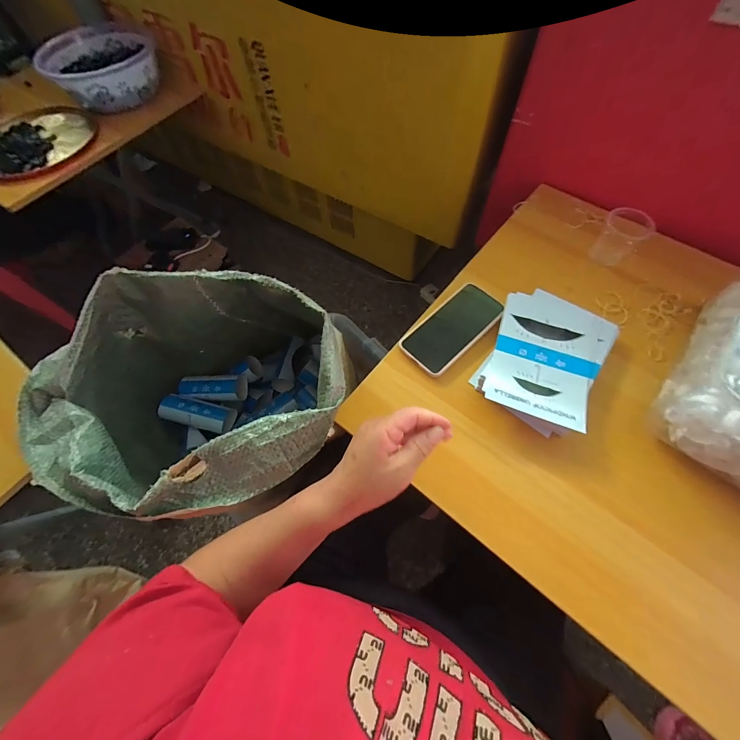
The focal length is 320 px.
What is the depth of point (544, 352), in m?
0.419
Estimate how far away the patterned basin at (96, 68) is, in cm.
89.9
